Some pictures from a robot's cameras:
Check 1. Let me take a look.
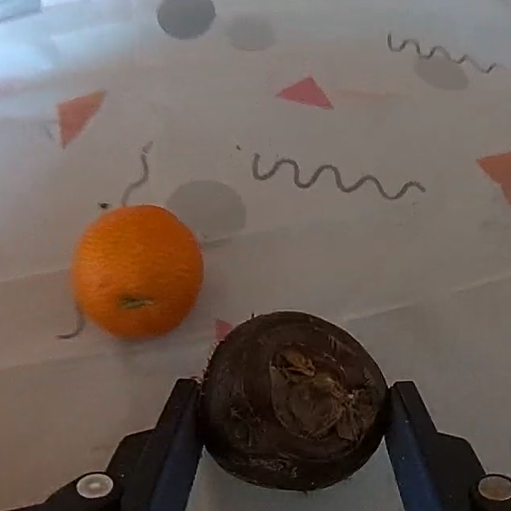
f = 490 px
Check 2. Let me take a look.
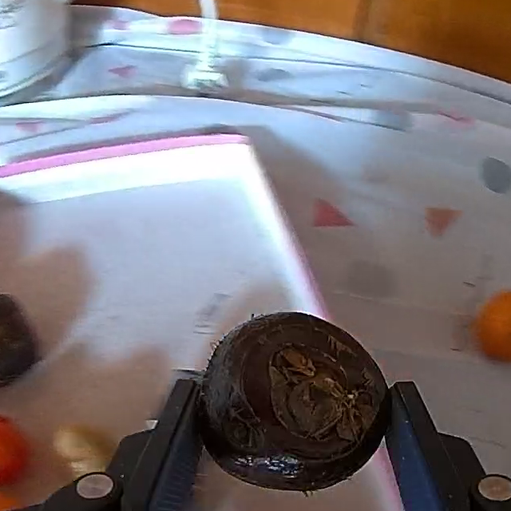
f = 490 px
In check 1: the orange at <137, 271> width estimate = 4 cm.
